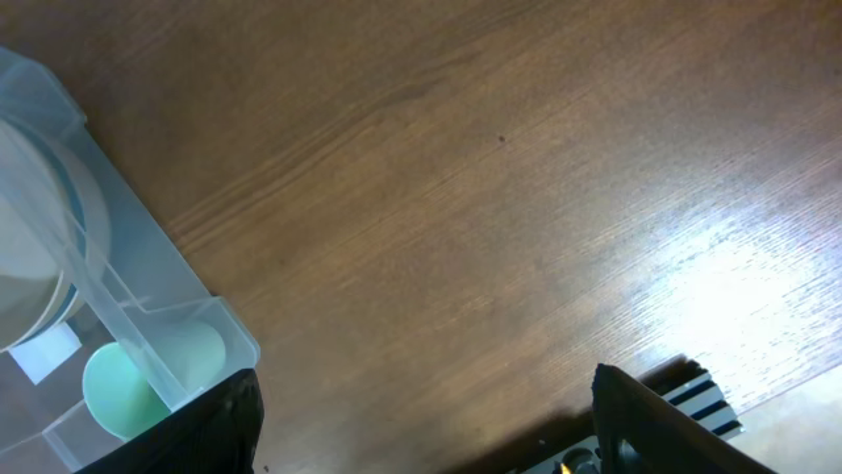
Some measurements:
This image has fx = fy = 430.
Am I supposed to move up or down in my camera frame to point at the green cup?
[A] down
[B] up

[A]

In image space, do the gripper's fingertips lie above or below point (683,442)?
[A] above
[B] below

[A]

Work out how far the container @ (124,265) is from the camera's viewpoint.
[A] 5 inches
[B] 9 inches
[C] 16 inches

[C]

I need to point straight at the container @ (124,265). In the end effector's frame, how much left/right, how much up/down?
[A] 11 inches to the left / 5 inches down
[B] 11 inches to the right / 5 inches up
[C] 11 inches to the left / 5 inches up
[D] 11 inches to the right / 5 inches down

[A]

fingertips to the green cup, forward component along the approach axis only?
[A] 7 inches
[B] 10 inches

[A]

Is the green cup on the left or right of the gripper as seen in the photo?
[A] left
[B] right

[A]

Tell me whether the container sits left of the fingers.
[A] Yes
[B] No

[A]

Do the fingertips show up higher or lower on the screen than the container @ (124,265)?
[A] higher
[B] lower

[B]

